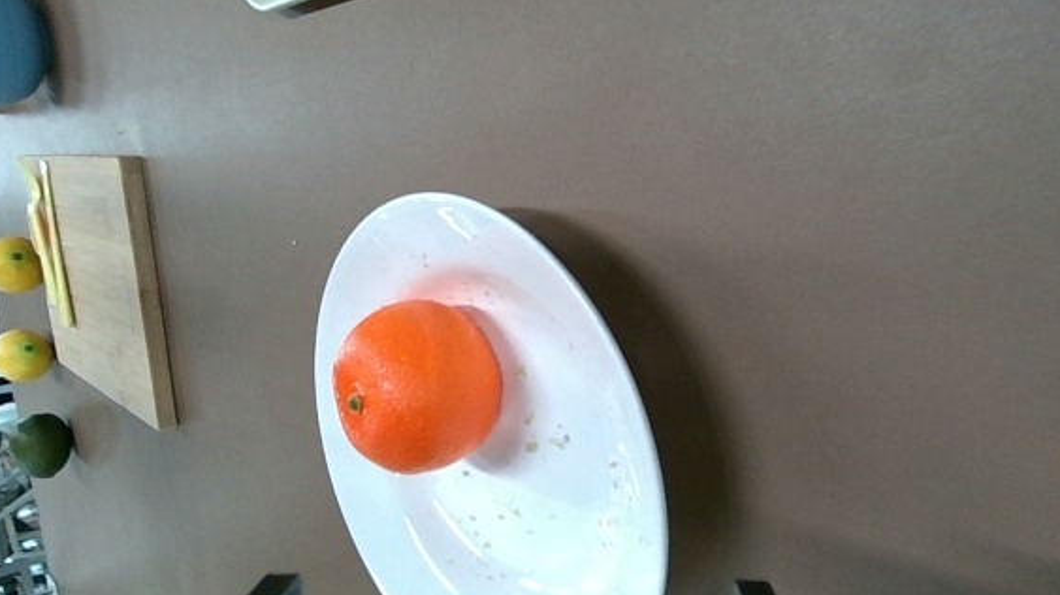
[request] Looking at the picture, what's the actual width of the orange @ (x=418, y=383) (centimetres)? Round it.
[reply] Approximately 7 cm.
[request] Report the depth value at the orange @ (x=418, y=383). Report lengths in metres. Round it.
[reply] Somewhere near 0.28 m.
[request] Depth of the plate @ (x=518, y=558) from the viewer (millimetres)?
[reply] It's roughly 331 mm from the lens.
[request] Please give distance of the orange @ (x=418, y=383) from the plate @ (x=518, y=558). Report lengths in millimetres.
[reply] I get 102 mm.
